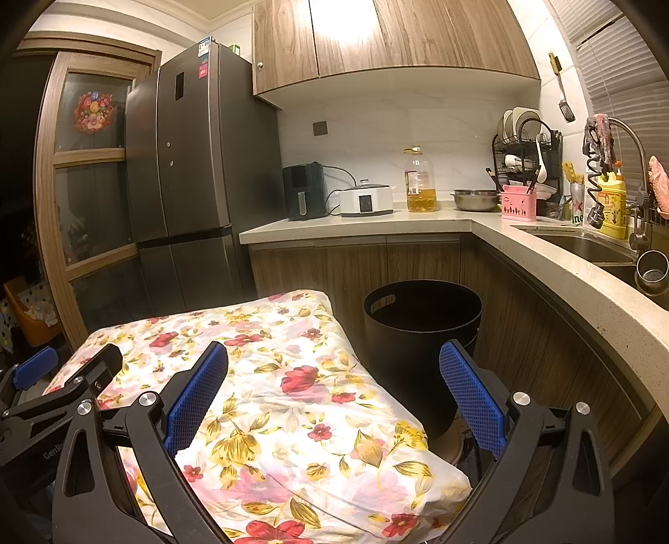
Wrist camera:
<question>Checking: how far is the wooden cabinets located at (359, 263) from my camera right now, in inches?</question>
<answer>40.7</answer>
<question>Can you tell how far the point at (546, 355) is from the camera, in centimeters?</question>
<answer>34.6</answer>
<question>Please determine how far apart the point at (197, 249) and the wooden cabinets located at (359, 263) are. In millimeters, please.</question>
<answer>719</answer>
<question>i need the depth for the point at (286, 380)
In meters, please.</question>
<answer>0.387</answer>
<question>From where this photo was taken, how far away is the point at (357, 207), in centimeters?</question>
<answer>118.4</answer>
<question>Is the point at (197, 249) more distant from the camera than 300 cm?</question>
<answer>no</answer>
